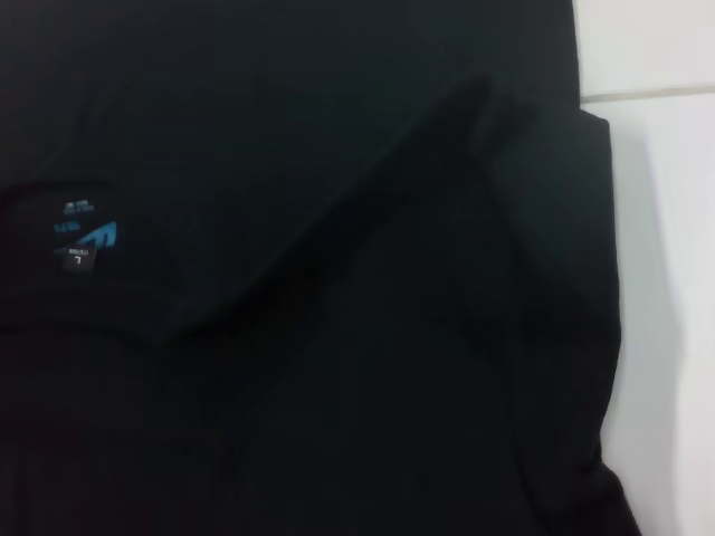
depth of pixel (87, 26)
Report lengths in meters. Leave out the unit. 0.443
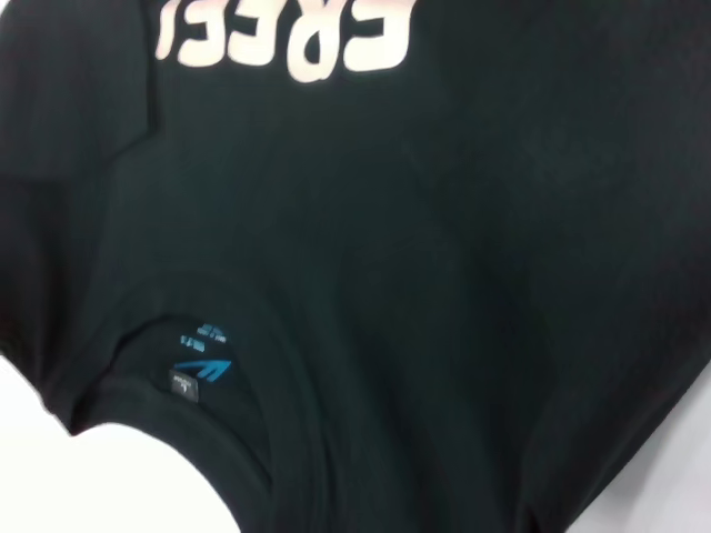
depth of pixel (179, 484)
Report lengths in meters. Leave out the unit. 0.314
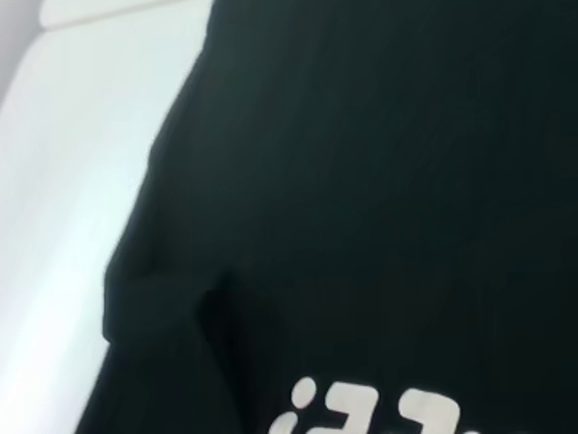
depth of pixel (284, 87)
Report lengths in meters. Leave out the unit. 0.512
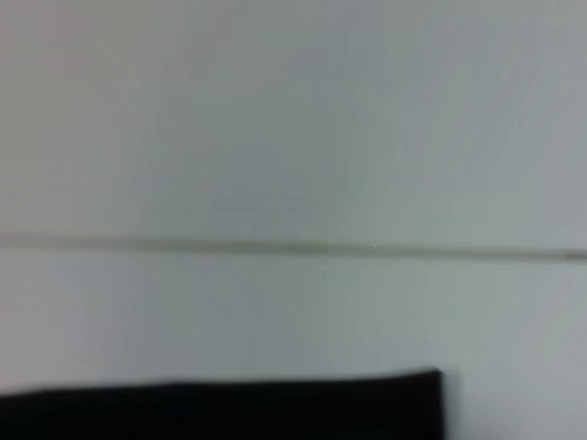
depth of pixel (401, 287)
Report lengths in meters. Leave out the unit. 0.345
